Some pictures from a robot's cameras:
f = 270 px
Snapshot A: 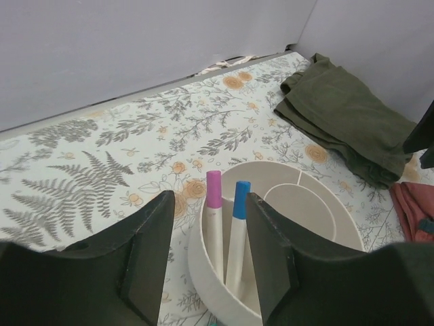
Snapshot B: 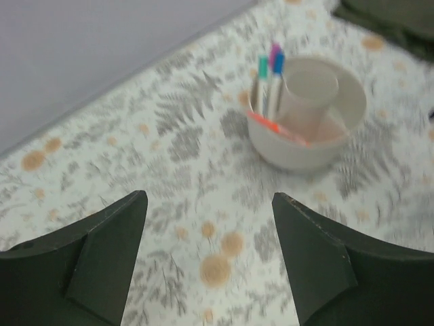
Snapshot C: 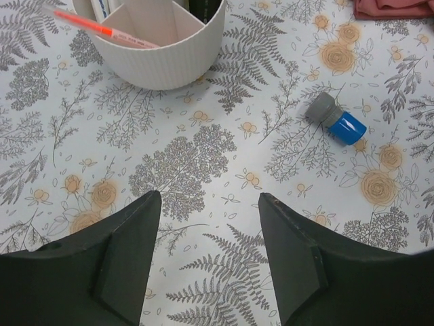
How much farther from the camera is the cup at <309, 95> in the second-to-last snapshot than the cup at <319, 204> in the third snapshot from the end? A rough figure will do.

4 inches

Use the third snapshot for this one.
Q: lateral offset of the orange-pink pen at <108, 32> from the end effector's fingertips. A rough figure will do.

left by 4 inches

